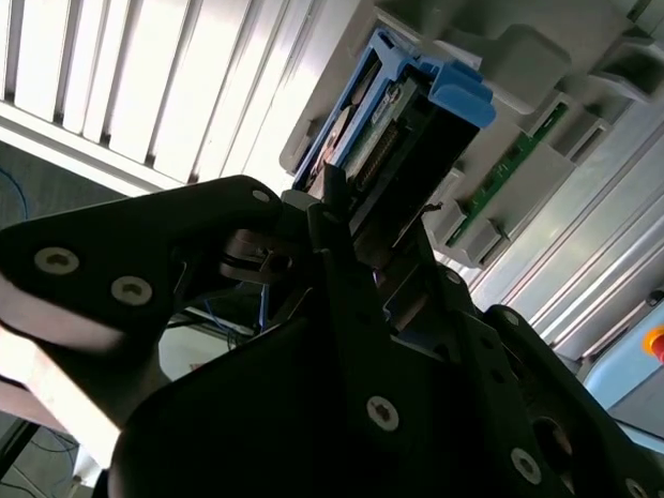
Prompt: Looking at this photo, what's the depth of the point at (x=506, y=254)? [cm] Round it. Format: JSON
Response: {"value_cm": 39}

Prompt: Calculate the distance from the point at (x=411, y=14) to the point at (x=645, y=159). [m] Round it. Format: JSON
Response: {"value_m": 0.22}

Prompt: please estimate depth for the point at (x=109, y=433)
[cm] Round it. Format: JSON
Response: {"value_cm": 6}

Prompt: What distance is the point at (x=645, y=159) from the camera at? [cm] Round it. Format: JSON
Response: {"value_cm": 34}

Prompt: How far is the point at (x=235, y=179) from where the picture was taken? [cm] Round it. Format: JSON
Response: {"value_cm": 11}

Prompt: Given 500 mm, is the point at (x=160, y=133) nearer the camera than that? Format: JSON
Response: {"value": true}

